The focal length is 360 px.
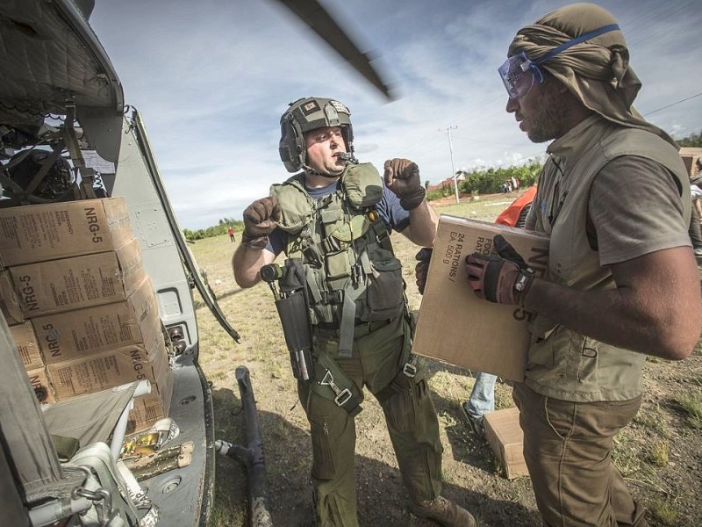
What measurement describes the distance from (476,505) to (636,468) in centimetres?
120

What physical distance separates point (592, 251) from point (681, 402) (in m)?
2.99

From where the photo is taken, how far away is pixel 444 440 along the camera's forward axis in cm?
317

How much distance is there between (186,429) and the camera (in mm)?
2404

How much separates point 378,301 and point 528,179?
51289 millimetres

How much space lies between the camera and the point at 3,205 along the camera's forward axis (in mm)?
3021

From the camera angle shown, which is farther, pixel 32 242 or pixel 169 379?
pixel 169 379

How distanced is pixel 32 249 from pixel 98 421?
1.34m

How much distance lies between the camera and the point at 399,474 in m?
2.90

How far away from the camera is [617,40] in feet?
4.47

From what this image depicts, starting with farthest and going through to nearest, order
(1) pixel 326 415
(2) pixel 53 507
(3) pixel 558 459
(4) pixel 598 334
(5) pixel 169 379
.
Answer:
1. (5) pixel 169 379
2. (1) pixel 326 415
3. (3) pixel 558 459
4. (4) pixel 598 334
5. (2) pixel 53 507

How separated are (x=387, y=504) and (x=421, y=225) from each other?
206cm

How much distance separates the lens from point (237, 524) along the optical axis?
258 cm

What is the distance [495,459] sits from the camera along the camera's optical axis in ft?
9.23

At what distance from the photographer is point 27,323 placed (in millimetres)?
2199

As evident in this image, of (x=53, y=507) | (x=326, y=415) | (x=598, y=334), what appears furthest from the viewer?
(x=326, y=415)

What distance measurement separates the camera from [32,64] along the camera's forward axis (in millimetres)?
2082

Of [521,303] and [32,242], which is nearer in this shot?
[521,303]

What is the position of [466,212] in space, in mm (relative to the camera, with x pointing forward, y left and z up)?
(20641, -6677, 2971)

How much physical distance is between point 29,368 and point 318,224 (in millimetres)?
1998

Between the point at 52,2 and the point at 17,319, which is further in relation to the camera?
the point at 17,319

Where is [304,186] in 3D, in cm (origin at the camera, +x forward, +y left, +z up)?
(239, 31, 51)

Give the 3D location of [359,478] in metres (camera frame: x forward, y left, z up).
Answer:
(2.89, -0.07, -1.74)
